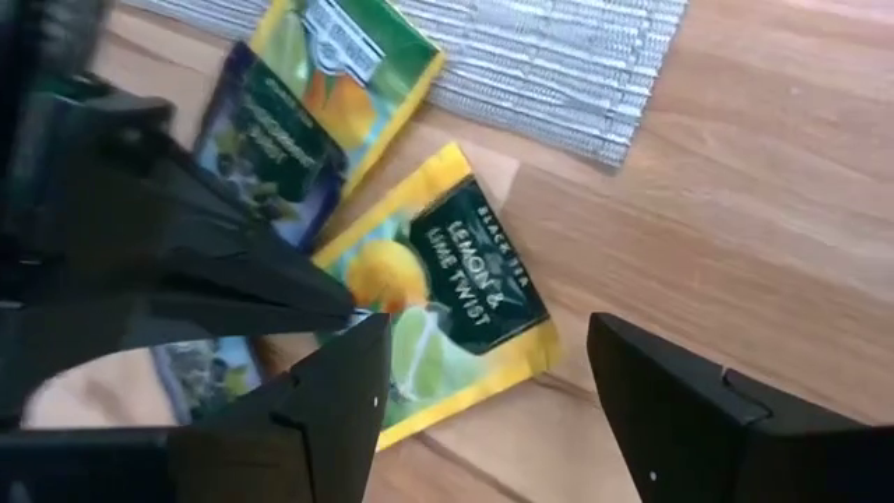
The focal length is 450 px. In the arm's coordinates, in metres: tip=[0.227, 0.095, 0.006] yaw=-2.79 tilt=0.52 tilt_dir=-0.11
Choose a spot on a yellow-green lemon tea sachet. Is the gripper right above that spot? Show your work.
Yellow-green lemon tea sachet: pixel (423, 259)
Spot straight below the gripper: (516, 314)
Error right in the picture ≈ -0.028 m
Error up in the picture ≈ 0.013 m
Picture right, in the arm's axes = (cos(yaw), sin(yaw)) = (cos(-2.79), sin(-2.79)) = (-0.939, -0.344)
Picture up, in the arm's axes = (-sin(yaw), cos(yaw)) = (0.344, -0.939)
Move = error right × picture right + error up × picture up = -0.028 × (-0.939, -0.344) + 0.013 × (0.344, -0.939) = (0.031, -0.003) m
Goal = tip + move = (0.227, 0.095) + (0.031, -0.003) = (0.258, 0.092) m
Distance to move = √(0.031² + (-0.003)²) = 0.031 m
Lined up (within 0.02 m)? 0.031 ≥ 0.02, so no
